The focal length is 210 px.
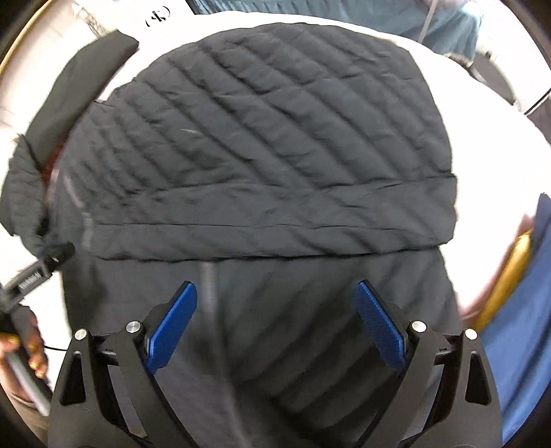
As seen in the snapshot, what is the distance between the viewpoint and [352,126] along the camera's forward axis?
142 millimetres

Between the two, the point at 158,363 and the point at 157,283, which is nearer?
the point at 158,363

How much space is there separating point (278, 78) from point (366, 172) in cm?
10.3

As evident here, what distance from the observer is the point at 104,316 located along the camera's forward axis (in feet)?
0.57

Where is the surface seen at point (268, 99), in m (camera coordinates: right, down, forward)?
(-0.004, -0.098, 0.147)

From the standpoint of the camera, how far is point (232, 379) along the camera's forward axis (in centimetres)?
15.2

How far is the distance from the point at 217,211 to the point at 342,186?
0.324 feet

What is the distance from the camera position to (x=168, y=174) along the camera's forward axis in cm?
17.3

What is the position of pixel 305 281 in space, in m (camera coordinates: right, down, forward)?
(0.025, 0.043, 0.156)

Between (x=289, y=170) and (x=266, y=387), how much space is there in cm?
18.2

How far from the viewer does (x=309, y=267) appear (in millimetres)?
158

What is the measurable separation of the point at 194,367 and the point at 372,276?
0.18 meters

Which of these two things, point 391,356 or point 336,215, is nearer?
point 391,356

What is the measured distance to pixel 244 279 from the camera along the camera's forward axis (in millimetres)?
162

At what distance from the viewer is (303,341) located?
0.487 ft

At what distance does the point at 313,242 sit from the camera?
0.497 feet
